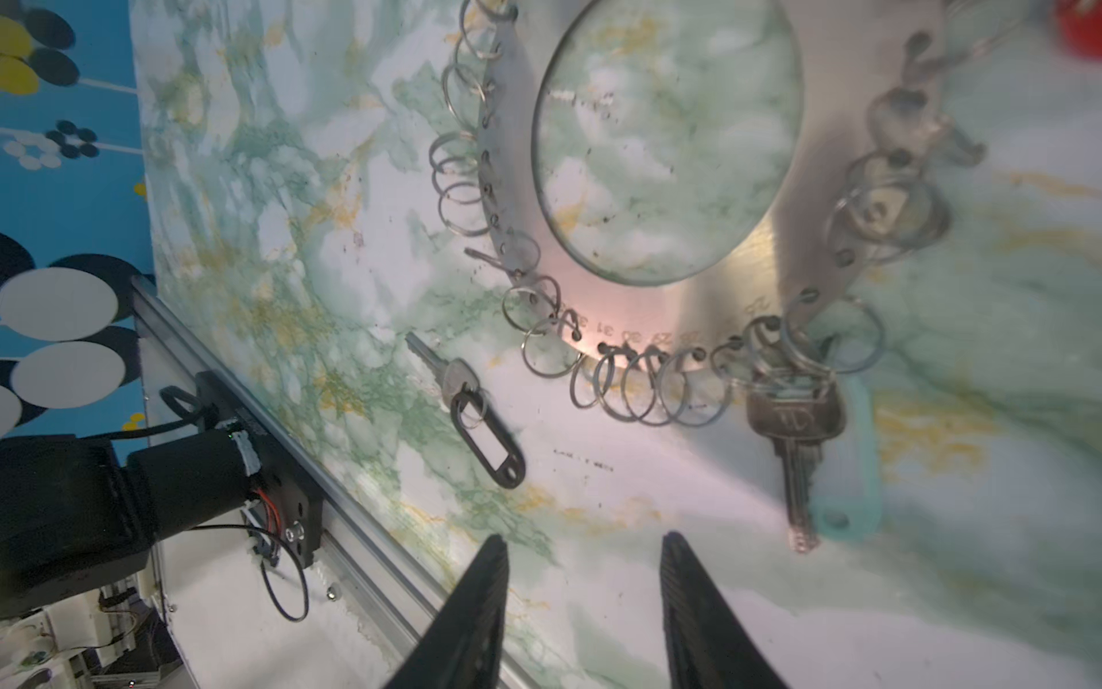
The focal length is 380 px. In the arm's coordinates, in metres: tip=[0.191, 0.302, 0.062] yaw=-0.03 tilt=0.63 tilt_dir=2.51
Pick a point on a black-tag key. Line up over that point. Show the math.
Black-tag key: at (458, 379)
Going straight down, the gripper lands at: (651, 466)
Gap right in the picture ≈ -0.095 m
Gap up in the picture ≈ 0.018 m
Picture right, in the arm's axes = (cos(yaw), sin(yaw)) = (cos(-0.03), sin(-0.03)) = (1.000, -0.030)
Picture up, in the arm's axes = (-sin(yaw), cos(yaw)) = (0.030, 1.000)
Move = gap right × picture right + gap up × picture up = -0.095 × (1.000, -0.030) + 0.018 × (0.030, 1.000) = (-0.094, 0.021) m
Target = tip + move = (0.191, 0.302) + (-0.094, 0.021) = (0.097, 0.323) m
Distance to move = √((-0.094)² + 0.021²) = 0.096 m
Lined up before the move (within 0.02 m)? 0.096 ≥ 0.02, so no
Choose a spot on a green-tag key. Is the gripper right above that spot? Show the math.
Green-tag key: at (797, 417)
Going straight down, the gripper lands at: (651, 466)
Gap right in the picture ≈ 0.043 m
Gap up in the picture ≈ 0.025 m
Picture right, in the arm's axes = (cos(yaw), sin(yaw)) = (cos(-0.03), sin(-0.03)) = (1.000, -0.030)
Picture up, in the arm's axes = (-sin(yaw), cos(yaw)) = (0.030, 1.000)
Move = gap right × picture right + gap up × picture up = 0.043 × (1.000, -0.030) + 0.025 × (0.030, 1.000) = (0.044, 0.024) m
Target = tip + move = (0.191, 0.302) + (0.044, 0.024) = (0.235, 0.326) m
Distance to move = √(0.044² + 0.024²) = 0.050 m
Lined up (within 0.02 m)? 0.050 ≥ 0.02, so no
